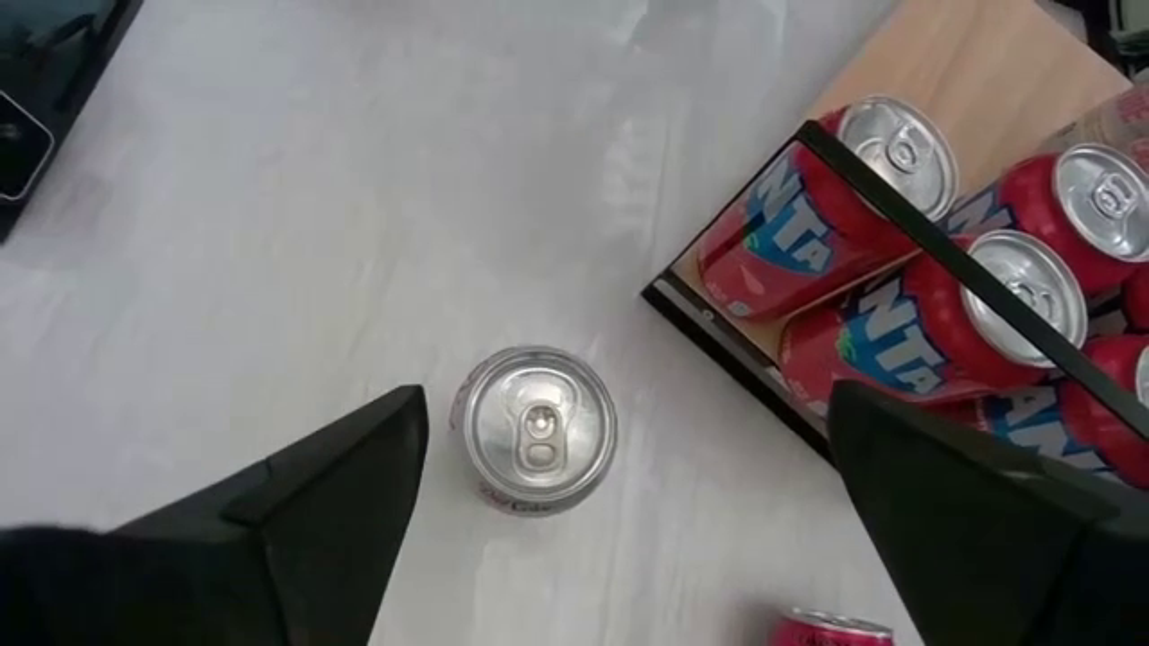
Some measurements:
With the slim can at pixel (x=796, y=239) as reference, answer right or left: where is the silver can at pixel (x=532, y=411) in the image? Left.
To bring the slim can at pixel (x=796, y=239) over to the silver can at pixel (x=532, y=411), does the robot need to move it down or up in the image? Down.
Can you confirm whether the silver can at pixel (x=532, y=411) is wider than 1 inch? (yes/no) Yes.
